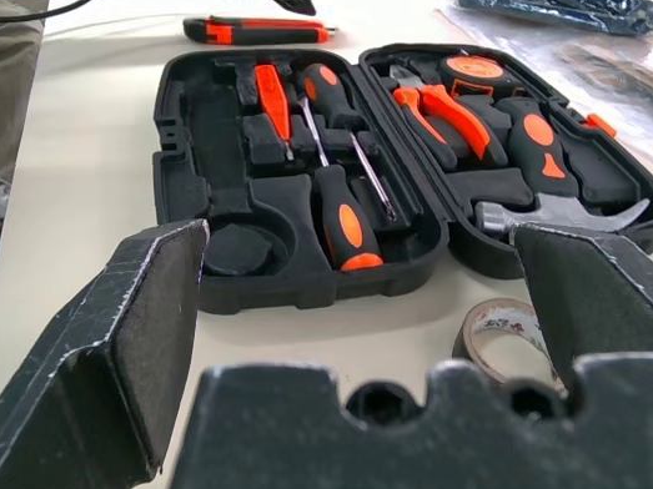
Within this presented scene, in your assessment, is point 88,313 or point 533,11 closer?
point 88,313

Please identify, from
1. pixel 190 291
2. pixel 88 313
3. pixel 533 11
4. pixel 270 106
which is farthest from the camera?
pixel 533 11

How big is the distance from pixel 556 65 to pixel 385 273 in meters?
0.391

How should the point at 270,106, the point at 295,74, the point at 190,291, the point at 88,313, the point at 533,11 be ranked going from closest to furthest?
the point at 88,313 → the point at 190,291 → the point at 270,106 → the point at 295,74 → the point at 533,11

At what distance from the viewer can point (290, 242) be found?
24.4 centimetres

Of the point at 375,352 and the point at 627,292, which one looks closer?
the point at 627,292

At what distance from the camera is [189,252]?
0.090 m

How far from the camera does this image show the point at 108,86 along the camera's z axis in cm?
39.1

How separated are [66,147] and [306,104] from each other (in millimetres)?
164

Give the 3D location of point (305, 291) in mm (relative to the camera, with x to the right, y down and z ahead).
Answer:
(-9, 20, 223)

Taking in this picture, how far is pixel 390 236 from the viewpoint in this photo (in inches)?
10.59

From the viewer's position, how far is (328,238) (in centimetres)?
25.2

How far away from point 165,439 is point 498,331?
0.654ft

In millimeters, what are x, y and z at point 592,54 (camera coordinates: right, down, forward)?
(263, -188, 480)

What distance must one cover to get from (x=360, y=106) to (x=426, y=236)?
0.435 feet

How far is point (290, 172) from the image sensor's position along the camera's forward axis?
0.997ft

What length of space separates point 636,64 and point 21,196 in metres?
0.515

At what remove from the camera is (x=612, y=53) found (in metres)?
0.478

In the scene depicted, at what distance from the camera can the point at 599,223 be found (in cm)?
26.9

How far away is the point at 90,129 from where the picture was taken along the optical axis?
34.5 cm

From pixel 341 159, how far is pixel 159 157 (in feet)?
0.357

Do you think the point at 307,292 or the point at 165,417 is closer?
the point at 165,417

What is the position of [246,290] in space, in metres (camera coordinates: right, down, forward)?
(-0.034, 0.019, 0.216)
